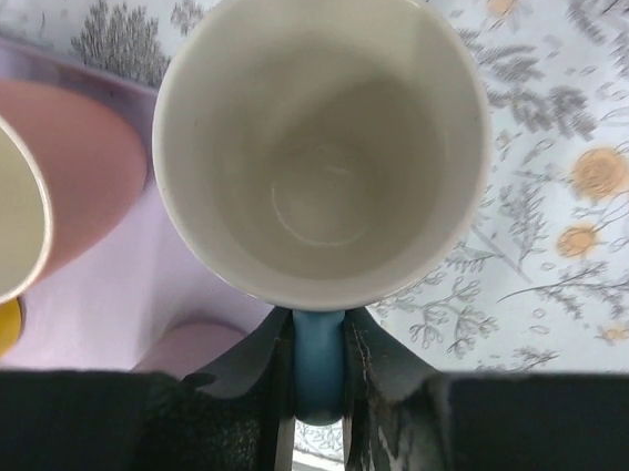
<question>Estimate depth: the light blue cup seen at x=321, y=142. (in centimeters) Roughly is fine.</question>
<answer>17 cm</answer>
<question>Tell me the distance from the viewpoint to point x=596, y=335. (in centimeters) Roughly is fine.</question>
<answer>26 cm</answer>
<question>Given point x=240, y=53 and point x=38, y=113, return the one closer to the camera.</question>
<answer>Point x=240, y=53</answer>
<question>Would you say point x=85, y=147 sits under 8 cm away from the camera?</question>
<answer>No</answer>
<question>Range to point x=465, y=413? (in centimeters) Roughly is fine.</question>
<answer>3 cm</answer>
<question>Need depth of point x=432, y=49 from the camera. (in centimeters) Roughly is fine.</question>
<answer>11 cm</answer>
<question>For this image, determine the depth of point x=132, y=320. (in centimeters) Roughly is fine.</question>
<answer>28 cm</answer>
